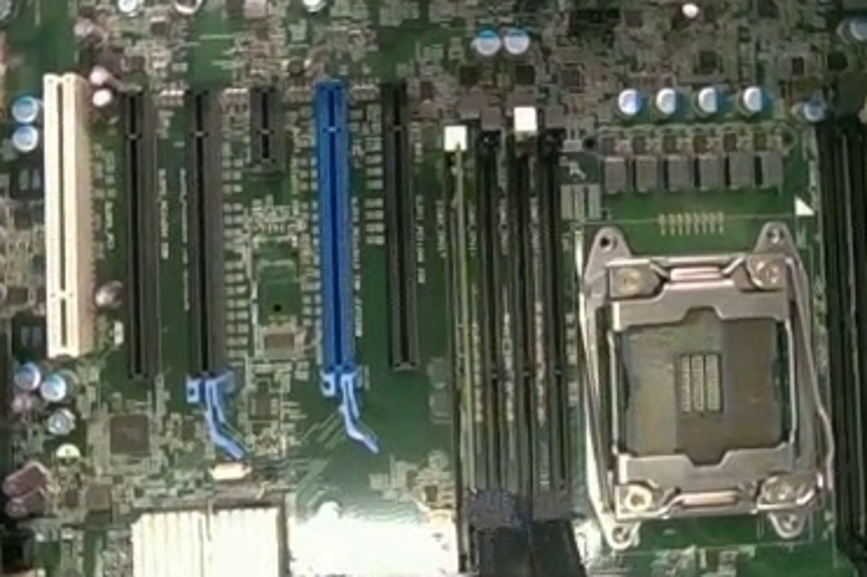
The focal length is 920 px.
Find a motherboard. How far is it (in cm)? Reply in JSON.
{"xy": [370, 262], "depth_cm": 29.7}
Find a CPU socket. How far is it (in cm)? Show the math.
Position in the image: (706, 423)
Endpoints: (698, 255), (711, 514)
Apparent size = √((711 − 698)² + (514 − 255)²) = 259 px
Real size ≈ 8.4 cm
Depth = focal length × real size / apparent size = 920 × 8.4 / 259 = 29.8 cm
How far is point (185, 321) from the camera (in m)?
0.29
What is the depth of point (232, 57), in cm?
29.8
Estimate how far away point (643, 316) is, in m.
0.29
